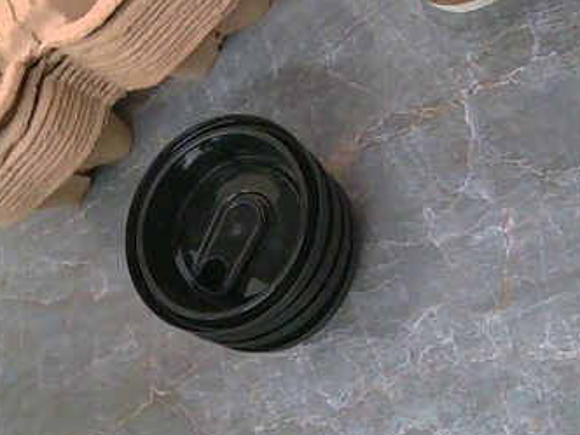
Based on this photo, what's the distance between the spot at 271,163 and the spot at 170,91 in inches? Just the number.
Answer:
4.9
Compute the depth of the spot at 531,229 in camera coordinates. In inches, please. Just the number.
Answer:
10.4
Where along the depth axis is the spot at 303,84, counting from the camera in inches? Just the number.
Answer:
13.3
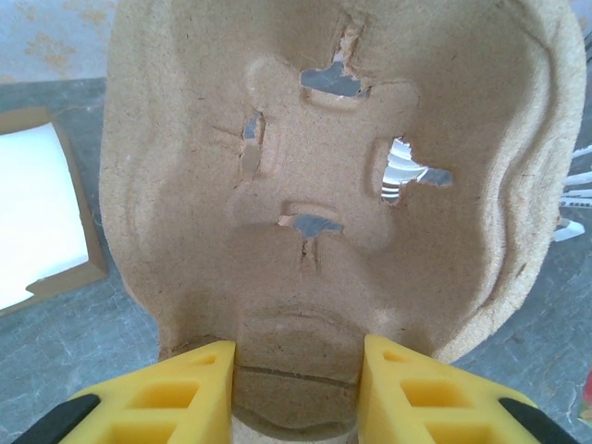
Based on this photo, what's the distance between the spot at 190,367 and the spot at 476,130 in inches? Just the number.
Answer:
3.4
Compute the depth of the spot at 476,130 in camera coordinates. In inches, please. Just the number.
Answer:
3.6
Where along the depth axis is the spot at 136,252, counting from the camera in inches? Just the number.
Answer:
3.6
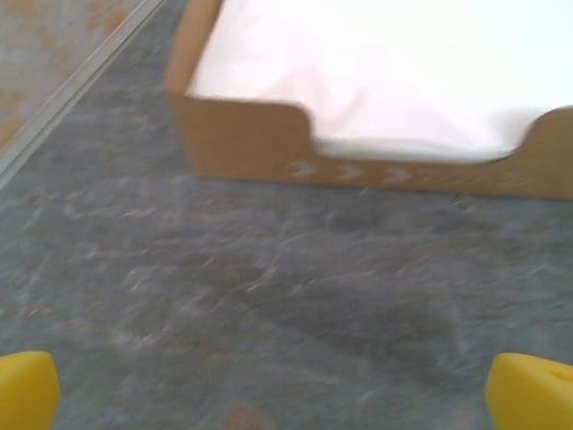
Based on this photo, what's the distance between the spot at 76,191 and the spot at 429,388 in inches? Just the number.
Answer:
7.5
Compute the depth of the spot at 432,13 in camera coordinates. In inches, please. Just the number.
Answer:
8.6
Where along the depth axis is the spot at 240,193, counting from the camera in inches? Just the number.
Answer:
8.4
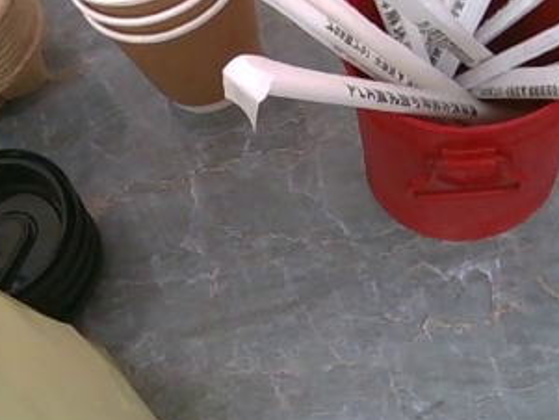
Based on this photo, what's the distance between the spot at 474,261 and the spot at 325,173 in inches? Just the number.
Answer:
3.4
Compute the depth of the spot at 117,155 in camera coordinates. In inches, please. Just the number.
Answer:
16.5
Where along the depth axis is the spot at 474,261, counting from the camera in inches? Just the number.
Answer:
14.1
